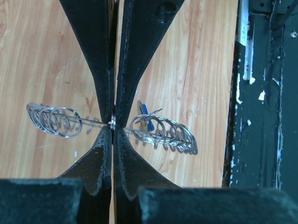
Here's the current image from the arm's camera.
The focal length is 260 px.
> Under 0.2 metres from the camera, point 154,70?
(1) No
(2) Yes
1
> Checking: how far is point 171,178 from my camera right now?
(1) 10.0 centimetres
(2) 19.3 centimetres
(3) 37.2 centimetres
3
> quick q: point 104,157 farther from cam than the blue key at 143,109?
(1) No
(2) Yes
1
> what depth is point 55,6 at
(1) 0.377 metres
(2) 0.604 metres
1
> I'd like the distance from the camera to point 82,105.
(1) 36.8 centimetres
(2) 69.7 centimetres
1
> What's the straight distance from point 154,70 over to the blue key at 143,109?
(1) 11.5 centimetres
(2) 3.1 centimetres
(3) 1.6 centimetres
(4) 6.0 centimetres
4
